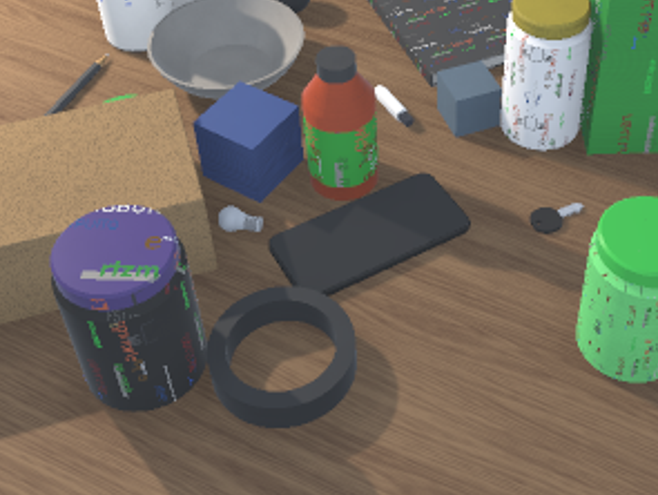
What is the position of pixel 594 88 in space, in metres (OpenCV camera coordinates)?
(0.212, -0.127, 0.833)

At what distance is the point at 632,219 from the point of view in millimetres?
675

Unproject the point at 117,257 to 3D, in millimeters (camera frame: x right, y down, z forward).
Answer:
(-130, 5, 671)

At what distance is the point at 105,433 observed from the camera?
735 mm

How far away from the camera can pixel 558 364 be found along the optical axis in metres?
0.746

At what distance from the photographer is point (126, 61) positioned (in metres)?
0.998

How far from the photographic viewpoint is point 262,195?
862 millimetres

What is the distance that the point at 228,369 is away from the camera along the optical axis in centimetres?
73.3

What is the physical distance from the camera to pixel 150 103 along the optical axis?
836 millimetres

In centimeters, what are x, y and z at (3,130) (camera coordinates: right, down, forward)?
(-24.7, -9.0, 82.5)

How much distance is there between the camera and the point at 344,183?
847 millimetres

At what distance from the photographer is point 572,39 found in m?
0.798
